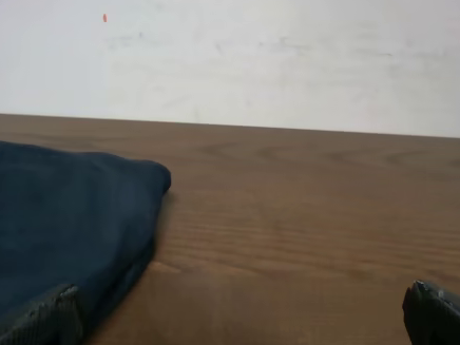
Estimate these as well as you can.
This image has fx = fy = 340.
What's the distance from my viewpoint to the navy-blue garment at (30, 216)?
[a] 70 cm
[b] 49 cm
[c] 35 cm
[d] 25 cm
d
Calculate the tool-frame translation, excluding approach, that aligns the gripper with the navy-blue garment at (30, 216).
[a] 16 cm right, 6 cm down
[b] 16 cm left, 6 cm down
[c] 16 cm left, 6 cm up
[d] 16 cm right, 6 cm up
b
